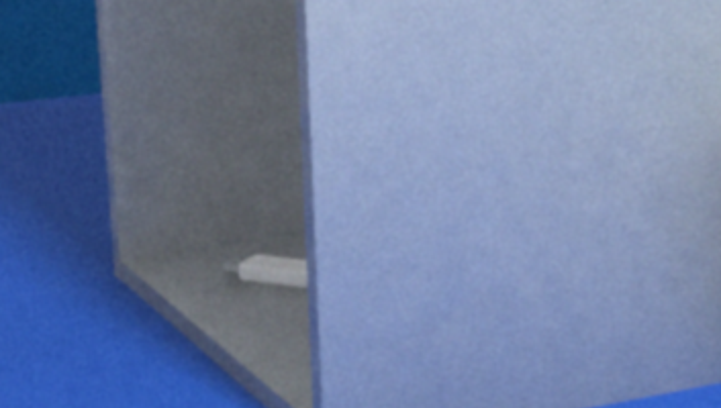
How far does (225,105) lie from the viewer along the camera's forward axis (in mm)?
1054

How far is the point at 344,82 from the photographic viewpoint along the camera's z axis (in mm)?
809

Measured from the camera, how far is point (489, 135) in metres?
0.837

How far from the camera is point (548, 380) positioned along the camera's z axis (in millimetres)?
872

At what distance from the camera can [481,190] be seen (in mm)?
841

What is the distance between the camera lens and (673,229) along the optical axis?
2.879 ft
